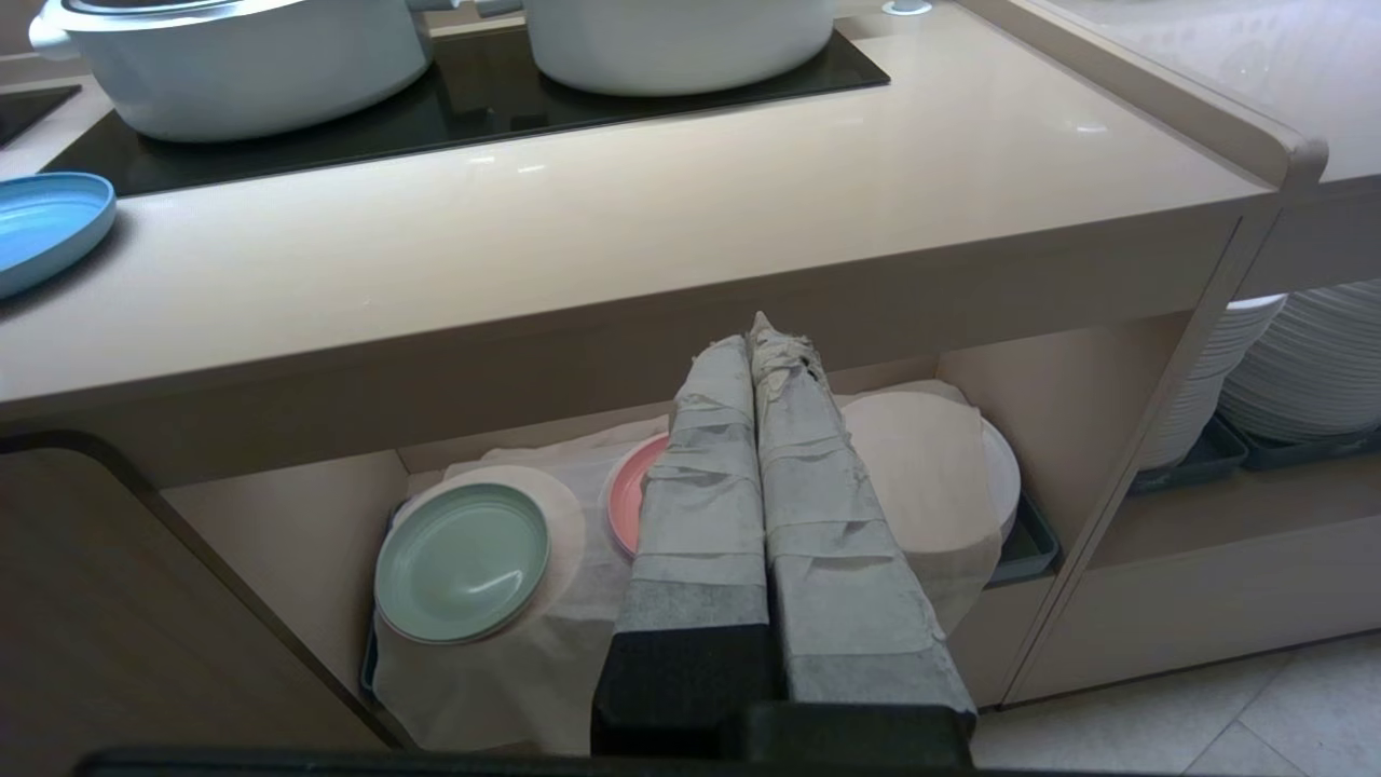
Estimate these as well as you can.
> Is the mint-green plate at (462, 557) small enough across to fit a 9 centimeters opening?
no
